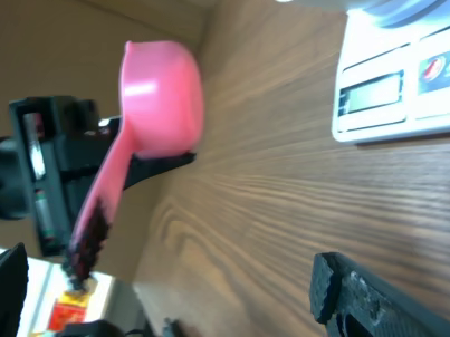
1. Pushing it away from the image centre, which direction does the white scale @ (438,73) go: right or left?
right
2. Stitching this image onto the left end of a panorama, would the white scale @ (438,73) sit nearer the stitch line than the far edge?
yes
